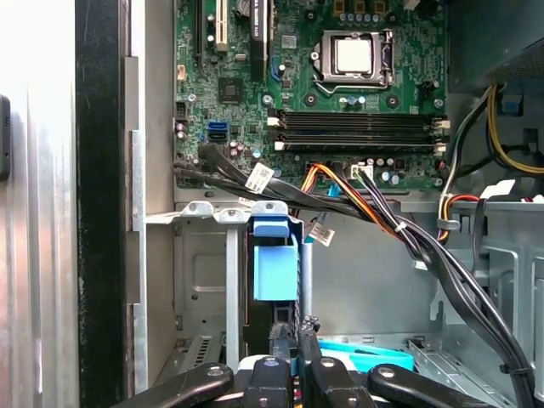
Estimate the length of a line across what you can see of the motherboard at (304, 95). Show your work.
Real size ≈ 24.3 cm
Edges: (177, 95), (444, 95)
Size in pixels = 444 − 177 = 267 px
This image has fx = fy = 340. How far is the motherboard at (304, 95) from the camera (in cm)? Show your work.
Distance = focal length × real size ÷ size in pixels = 340 × 24.3 ÷ 267 = 30.9 cm
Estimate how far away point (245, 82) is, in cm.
29.7
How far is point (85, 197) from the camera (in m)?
0.138
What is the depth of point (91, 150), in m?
0.138
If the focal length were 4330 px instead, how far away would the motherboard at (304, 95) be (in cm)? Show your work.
Distance = focal length × real size ÷ size in pixels = 4330 × 24.3 ÷ 267 = 394.1 cm
